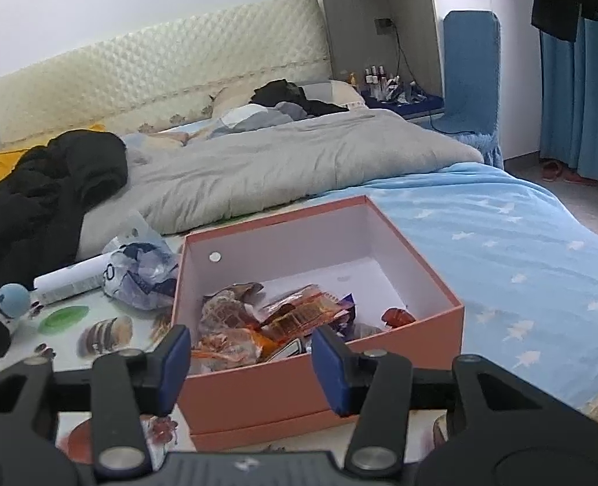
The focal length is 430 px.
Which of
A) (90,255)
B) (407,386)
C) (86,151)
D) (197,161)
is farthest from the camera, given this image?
(197,161)

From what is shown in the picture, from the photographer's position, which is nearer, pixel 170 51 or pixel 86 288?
pixel 86 288

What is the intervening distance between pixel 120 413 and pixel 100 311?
0.731m

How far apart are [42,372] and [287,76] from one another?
2.196 m

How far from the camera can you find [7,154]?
176.7cm

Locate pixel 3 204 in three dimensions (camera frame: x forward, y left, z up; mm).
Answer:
(819, 676, 86)

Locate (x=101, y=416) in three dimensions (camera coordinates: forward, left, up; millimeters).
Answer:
(65, 34, -31)

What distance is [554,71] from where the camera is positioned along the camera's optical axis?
1946 mm

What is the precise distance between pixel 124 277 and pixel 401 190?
2.021 feet

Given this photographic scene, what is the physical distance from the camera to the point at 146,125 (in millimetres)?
2003

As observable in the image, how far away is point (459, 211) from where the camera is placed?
833mm

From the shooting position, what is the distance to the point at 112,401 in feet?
0.229

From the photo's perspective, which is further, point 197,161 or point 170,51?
point 170,51

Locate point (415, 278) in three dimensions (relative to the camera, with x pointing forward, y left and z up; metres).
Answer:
(0.538, -0.150, -0.045)

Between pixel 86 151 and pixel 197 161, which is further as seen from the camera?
pixel 197 161

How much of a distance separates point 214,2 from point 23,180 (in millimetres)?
1473

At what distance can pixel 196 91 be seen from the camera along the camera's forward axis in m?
2.008

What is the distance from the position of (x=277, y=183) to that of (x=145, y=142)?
65.7cm

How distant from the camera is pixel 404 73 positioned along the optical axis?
2.153 metres

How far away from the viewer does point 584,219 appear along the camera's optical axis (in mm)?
1740

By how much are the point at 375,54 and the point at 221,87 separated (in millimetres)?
859

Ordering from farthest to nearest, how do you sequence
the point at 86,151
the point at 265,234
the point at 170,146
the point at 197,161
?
the point at 170,146 > the point at 197,161 > the point at 86,151 > the point at 265,234

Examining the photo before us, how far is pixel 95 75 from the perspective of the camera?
1.845 m
